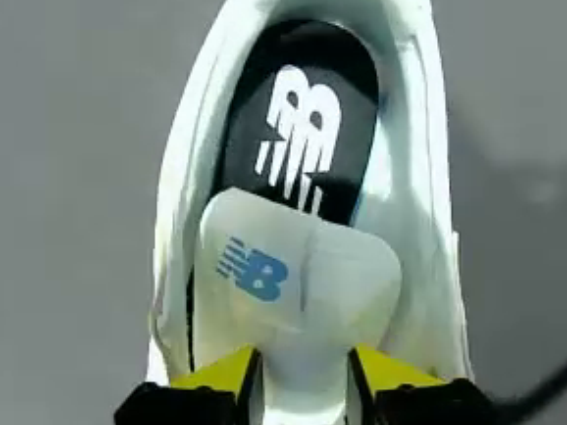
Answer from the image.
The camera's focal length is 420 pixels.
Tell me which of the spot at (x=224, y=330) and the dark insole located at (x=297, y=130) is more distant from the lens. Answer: The dark insole located at (x=297, y=130).
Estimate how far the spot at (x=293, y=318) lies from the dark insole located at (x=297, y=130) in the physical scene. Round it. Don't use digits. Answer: Eight centimetres.
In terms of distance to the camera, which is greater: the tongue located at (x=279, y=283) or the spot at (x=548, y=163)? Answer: The spot at (x=548, y=163).
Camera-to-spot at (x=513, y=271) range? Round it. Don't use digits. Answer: Nineteen centimetres.
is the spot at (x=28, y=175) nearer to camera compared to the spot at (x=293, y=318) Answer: No.
